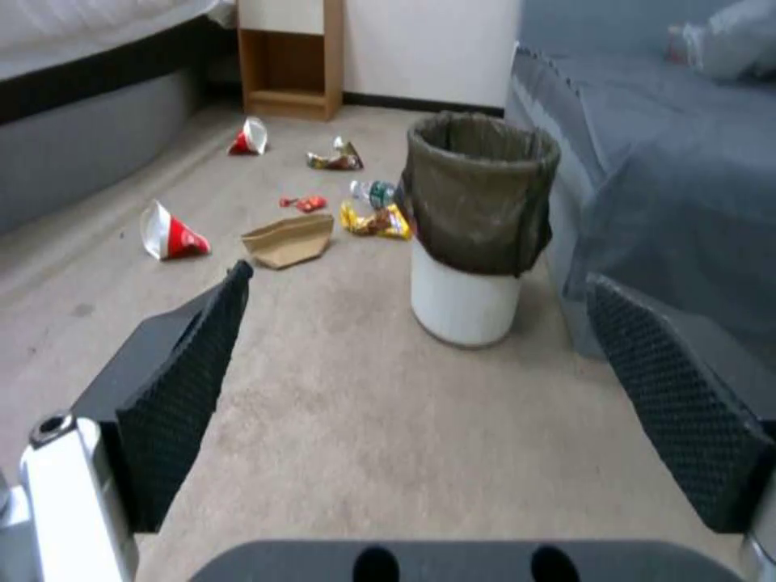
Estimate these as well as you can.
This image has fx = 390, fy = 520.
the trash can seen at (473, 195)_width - 0.226 meters
